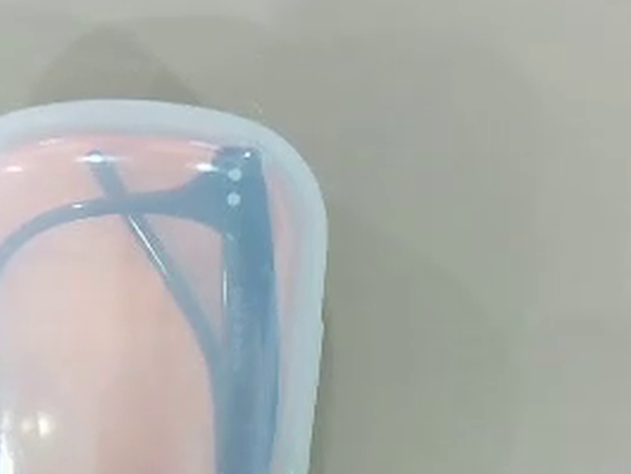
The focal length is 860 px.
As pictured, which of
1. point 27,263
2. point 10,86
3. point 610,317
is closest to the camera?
point 27,263

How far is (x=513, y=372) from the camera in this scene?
179 millimetres

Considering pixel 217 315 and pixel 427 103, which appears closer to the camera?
pixel 217 315

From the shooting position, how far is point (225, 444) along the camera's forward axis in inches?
4.90

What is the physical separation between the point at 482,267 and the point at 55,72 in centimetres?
9.3

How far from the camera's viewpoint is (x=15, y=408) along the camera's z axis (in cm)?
11.9

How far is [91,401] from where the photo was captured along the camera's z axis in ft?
0.396

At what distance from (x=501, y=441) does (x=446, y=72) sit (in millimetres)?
78

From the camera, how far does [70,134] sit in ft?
0.407

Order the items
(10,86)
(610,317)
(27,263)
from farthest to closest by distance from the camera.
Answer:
(610,317), (10,86), (27,263)

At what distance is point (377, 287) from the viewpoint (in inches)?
6.75

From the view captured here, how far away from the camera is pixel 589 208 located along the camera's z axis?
181mm

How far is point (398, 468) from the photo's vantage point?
0.175 m

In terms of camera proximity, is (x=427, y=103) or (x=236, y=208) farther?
(x=427, y=103)

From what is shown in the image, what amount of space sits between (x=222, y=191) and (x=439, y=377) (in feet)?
0.235

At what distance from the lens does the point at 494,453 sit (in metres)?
0.179

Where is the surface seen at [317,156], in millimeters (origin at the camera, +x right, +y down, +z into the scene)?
(1, -16, 168)

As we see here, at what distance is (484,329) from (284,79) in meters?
0.065

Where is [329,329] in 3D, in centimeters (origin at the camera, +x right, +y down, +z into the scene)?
(0.3, 1.8, 17.0)

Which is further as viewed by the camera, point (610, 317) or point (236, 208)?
point (610, 317)

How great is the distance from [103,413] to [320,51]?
0.084m

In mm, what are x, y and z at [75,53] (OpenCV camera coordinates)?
(-44, -36, 157)

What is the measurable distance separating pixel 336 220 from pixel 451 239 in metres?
0.024
